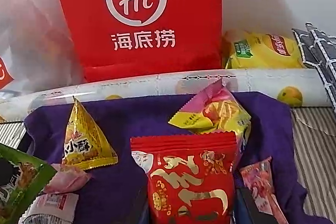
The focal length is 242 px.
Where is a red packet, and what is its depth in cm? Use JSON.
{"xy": [192, 188], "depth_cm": 10.5}
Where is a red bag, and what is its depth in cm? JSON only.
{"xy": [140, 4], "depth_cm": 28.1}
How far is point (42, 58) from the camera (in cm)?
32.1
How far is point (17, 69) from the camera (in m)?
0.301
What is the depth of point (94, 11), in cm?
28.7
